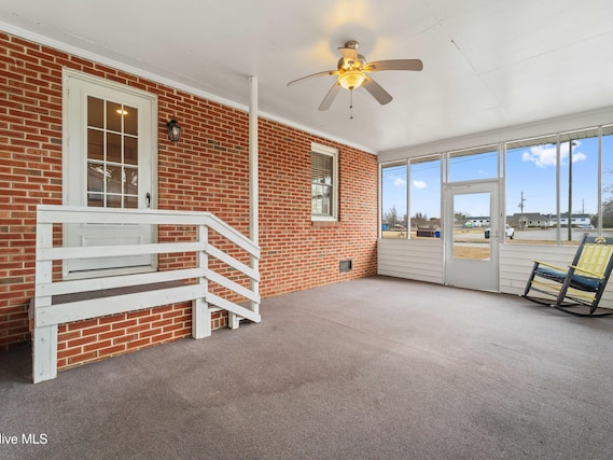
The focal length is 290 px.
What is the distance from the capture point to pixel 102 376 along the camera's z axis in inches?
82.6

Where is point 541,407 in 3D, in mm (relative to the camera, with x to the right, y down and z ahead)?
(1467, 1115, 1899)

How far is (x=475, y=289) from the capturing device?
547cm

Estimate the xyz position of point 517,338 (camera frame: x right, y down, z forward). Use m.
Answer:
(2.14, 1.11, 3.07)

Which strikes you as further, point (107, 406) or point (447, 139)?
point (447, 139)

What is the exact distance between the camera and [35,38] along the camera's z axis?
2534 millimetres

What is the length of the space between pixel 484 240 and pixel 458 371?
3800 millimetres

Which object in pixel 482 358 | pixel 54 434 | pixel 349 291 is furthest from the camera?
pixel 349 291

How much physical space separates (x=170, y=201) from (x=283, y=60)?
2.02m

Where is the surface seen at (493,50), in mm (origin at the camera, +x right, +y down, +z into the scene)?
(1794, -1730, 2892)

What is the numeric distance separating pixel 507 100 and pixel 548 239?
7.94 ft

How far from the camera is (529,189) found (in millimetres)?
5050

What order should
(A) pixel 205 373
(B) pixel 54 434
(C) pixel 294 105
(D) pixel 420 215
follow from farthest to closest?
(D) pixel 420 215
(C) pixel 294 105
(A) pixel 205 373
(B) pixel 54 434

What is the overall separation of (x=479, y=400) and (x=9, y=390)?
123 inches

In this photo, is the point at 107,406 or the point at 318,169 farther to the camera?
the point at 318,169

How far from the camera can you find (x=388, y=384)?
6.95 ft

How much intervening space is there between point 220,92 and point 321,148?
233 centimetres

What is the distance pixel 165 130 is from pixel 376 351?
10.9 feet

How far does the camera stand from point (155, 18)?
2.37 m

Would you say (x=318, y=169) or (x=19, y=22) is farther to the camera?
(x=318, y=169)

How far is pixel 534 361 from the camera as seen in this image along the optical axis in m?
2.55

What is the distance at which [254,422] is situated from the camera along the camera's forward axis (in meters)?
1.67

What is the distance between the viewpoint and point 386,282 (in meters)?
5.88
